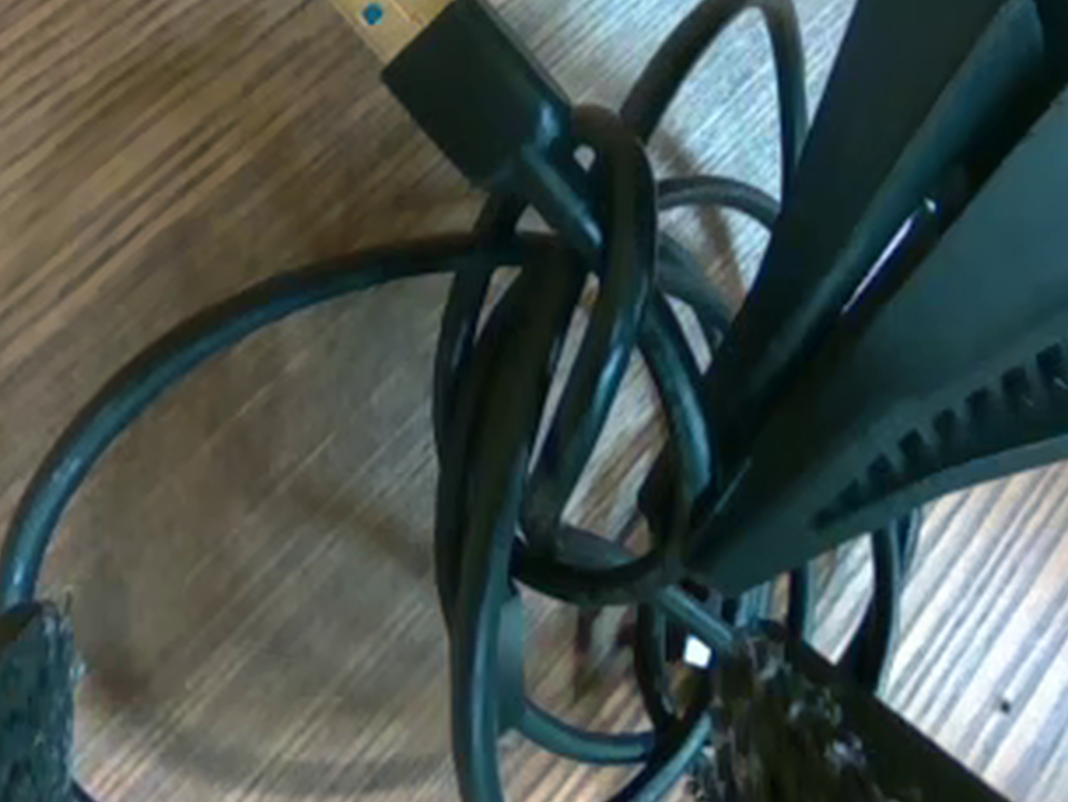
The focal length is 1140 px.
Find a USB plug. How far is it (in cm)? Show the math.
Position in the image: (421, 12)
Edges: (403, 107), (501, 23)
Size in the image = sqrt((501 - 403)^2 + (107 - 23)^2) = 129 px
Actual size: about 1.5 cm
Distance = focal length * actual size / size in the image = 1140 * 1.5 / 129 = 13.3 cm
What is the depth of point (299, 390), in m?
0.20
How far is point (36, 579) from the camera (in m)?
0.17
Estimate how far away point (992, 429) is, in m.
0.14
